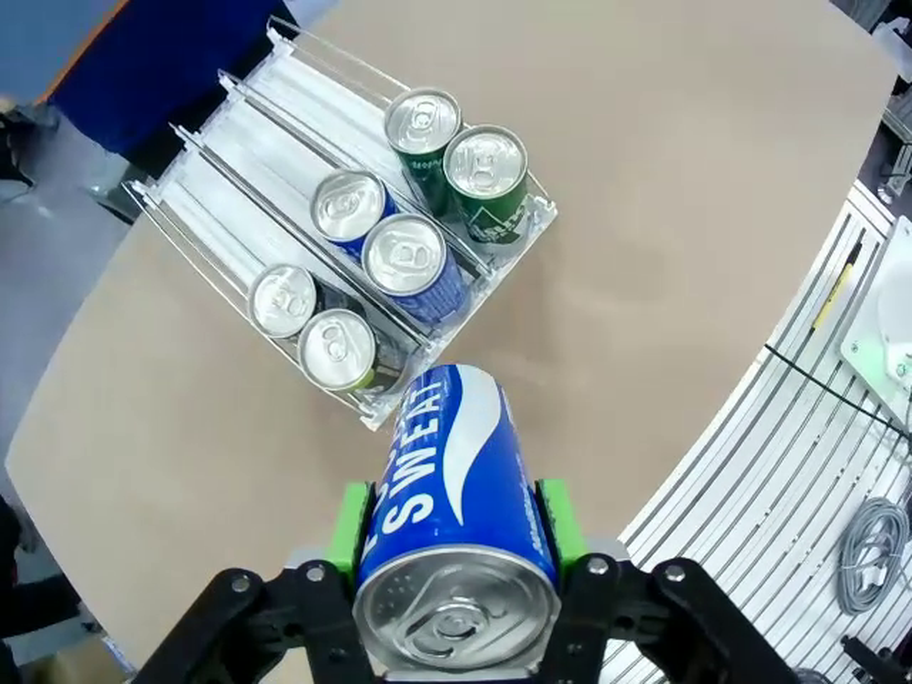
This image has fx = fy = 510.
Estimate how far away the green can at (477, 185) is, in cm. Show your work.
Physical size ~ 4.5 cm
Edge pixels: (451, 185), (525, 185)
Size in pixels = 525 - 451 = 74 px
Depth = focal length * physical size / size in pixels = 510 * 4.5 / 74 = 31.0 cm
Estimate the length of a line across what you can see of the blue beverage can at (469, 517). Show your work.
Physical size ~ 4.0 cm
Edge pixels: (372, 517), (539, 517)
Size in pixels = 539 - 372 = 167 px
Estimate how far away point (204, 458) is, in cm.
45.5
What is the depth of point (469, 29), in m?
0.474
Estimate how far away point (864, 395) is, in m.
0.502
